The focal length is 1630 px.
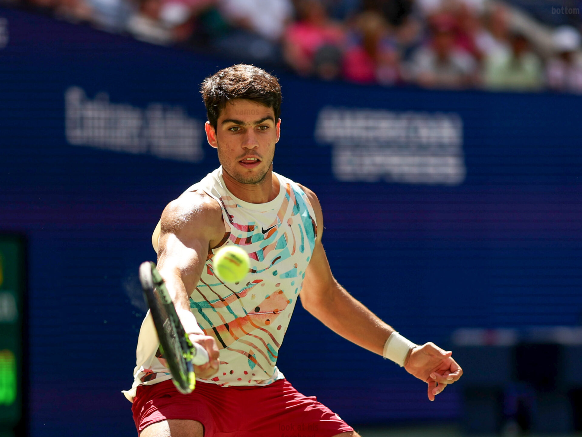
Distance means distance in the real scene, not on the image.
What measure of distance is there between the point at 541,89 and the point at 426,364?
1017cm

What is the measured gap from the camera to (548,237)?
16.5 m

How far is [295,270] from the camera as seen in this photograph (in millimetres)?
6695

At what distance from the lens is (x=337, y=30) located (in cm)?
1661

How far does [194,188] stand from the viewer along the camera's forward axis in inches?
248

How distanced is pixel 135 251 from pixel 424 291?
2920mm

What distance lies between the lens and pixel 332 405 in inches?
629

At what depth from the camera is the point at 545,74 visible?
17.2 metres

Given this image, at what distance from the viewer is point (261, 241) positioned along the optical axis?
6.44 metres

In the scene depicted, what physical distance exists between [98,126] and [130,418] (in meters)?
2.76

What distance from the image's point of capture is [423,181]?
1634 cm

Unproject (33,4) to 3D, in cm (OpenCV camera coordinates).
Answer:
(-239, -199, 1519)

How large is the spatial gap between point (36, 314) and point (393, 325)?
11.5 ft

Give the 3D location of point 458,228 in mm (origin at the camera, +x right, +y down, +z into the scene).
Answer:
(1685, 102, 16415)

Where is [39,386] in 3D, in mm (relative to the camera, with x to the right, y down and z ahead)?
(-2336, 1563, 15158)

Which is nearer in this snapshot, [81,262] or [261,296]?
[261,296]

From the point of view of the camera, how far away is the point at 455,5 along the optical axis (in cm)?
1743

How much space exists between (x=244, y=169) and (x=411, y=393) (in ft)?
33.1

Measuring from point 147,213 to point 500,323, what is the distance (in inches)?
146

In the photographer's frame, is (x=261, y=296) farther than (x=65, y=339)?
No
